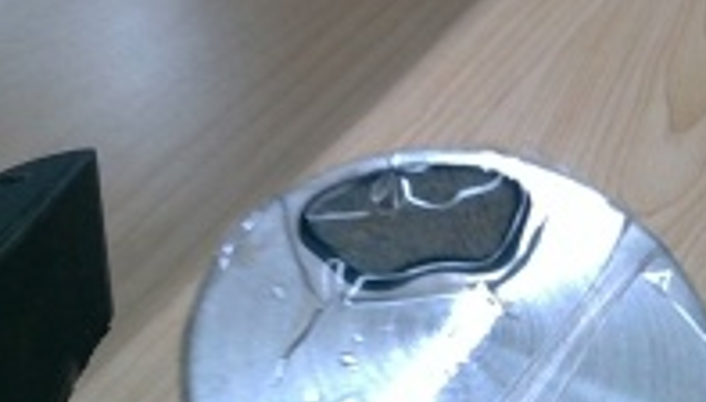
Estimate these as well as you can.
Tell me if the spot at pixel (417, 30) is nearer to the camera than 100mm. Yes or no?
no

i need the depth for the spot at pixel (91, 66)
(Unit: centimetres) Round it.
29cm

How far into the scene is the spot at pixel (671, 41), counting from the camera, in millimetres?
294mm

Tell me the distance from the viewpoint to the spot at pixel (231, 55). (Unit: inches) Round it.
11in

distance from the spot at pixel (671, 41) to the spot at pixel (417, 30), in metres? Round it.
0.10m

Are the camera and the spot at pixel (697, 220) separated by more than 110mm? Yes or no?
yes

